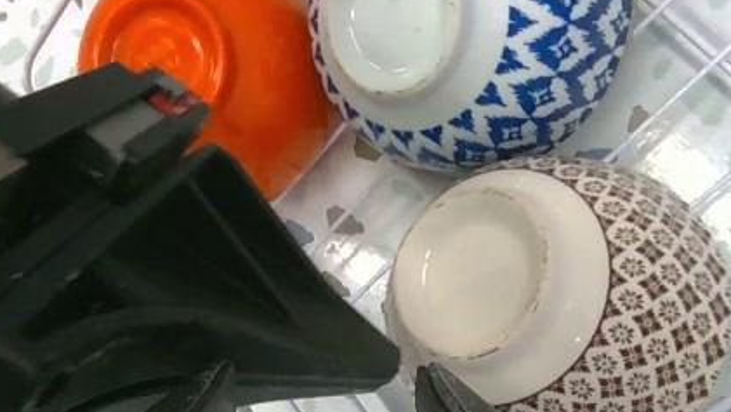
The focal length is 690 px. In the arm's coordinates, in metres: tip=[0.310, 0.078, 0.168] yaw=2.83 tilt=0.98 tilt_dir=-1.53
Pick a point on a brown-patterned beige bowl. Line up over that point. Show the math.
Brown-patterned beige bowl: pixel (559, 280)
Where the gripper would land: (381, 366)
Gap right in the image ~ 0.040 m
Gap up in the image ~ 0.022 m
Image right, in the arm's axes = (cos(yaw), sin(yaw)) = (cos(2.83), sin(2.83)) = (-0.952, 0.307)
Image up, in the arm's axes = (-sin(yaw), cos(yaw)) = (-0.307, -0.952)
Move = gap right * image right + gap up * image up = 0.040 * (-0.952, 0.307) + 0.022 * (-0.307, -0.952) = (-0.045, -0.009) m
New position = tip + move = (0.310, 0.078) + (-0.045, -0.009) = (0.265, 0.069) m
Distance to move = sqrt((-0.045)**2 + (-0.009)**2) = 0.046 m
Lined up before moving (within 0.02 m)? 0.046 >= 0.02, so no
